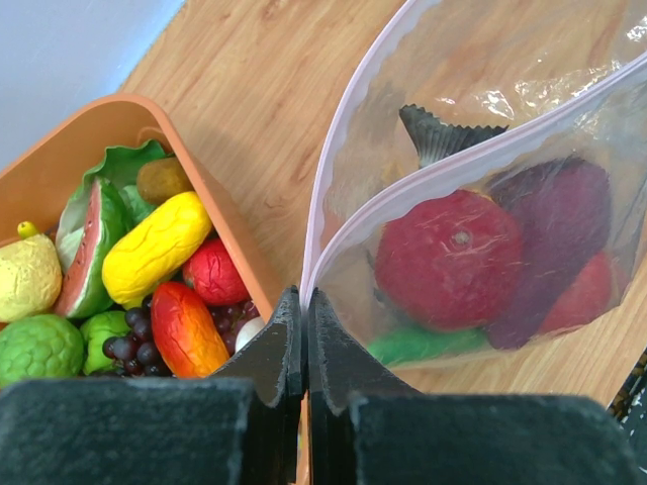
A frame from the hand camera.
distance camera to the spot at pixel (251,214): 19.8 inches
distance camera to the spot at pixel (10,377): 13.8 inches
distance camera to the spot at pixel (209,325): 14.2 inches
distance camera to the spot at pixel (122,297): 14.7 inches
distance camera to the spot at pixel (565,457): 1.2 inches
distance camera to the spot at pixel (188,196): 14.2 inches
